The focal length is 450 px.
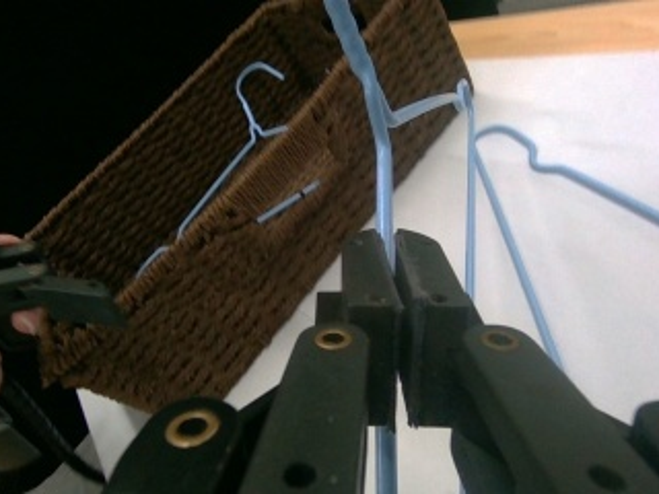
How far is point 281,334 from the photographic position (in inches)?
13.83

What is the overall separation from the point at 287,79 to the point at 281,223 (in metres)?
0.308

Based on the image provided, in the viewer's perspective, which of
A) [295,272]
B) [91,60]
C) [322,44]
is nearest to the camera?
[295,272]

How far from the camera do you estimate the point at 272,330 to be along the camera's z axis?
0.350m

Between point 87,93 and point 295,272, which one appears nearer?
point 295,272

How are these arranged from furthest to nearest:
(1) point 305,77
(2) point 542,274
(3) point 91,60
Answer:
(3) point 91,60, (1) point 305,77, (2) point 542,274

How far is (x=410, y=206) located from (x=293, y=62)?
29.9cm

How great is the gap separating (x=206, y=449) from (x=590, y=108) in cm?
35.1

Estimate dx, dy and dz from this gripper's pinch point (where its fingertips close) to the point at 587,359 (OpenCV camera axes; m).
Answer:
(0.117, 0.050, 0.107)

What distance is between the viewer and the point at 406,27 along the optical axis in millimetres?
332

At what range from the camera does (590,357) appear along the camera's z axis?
0.219 metres

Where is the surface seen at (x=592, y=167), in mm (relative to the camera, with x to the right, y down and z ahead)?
(170, -51, 283)

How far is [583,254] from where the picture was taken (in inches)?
9.93

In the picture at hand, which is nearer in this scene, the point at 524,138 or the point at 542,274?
the point at 542,274

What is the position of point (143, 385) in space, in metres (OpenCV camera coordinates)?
(-0.124, 0.093, 0.303)

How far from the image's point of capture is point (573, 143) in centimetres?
30.3

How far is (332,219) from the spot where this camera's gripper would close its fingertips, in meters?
0.244

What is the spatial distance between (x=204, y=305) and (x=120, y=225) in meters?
0.248

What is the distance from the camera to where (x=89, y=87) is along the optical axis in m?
0.786

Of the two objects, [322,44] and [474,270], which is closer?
[474,270]

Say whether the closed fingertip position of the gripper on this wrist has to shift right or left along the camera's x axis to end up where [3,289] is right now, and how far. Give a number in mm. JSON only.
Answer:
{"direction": "left", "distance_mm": 163}

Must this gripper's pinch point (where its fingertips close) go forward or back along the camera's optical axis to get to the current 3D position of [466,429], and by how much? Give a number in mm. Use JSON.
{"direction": "back", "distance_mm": 41}

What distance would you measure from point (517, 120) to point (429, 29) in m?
0.099

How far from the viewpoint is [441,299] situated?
0.257ft

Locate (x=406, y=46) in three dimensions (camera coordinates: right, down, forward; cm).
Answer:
(5.9, -15.3, 33.8)

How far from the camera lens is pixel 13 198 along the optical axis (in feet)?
2.439

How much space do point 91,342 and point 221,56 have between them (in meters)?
0.361
